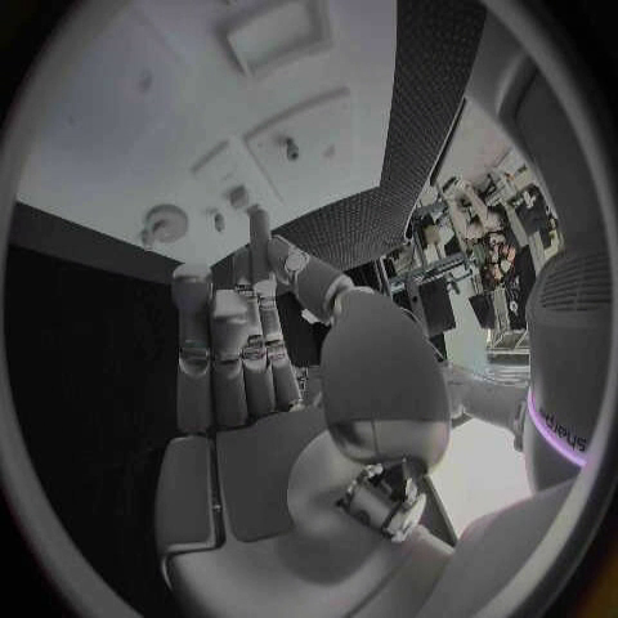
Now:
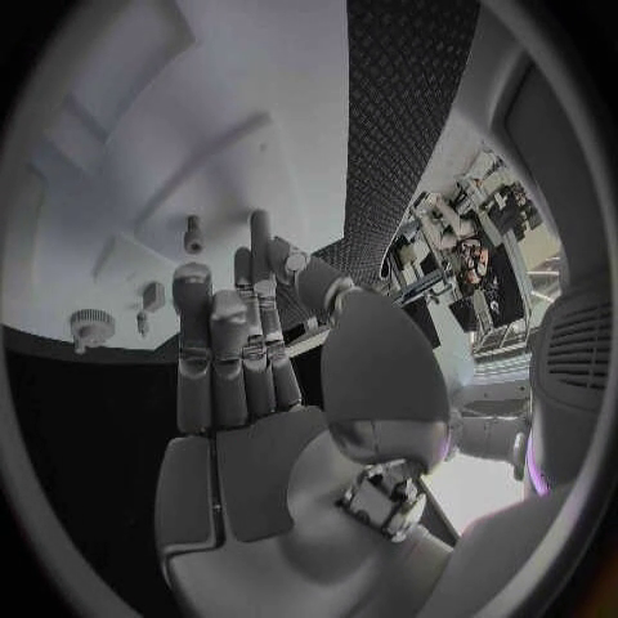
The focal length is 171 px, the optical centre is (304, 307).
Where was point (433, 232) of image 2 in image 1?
[460, 220]
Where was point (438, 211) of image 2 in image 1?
[467, 200]
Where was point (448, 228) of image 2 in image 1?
[475, 218]
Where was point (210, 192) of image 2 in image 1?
[305, 126]
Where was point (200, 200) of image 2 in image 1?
[297, 129]
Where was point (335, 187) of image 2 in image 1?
[378, 142]
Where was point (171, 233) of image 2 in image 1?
[270, 147]
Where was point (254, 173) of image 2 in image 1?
[333, 121]
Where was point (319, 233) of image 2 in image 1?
[362, 177]
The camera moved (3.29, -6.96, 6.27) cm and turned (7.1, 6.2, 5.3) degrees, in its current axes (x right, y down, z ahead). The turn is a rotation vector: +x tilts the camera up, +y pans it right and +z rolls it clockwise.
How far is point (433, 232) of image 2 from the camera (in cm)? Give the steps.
In image 1: (460, 220)
Lens distortion: too large to triangulate
Depth by eye ≈ 181.8 cm
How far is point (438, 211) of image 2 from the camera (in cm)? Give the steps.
In image 1: (467, 200)
Lens distortion: too large to triangulate
Depth by eye ≈ 174.3 cm
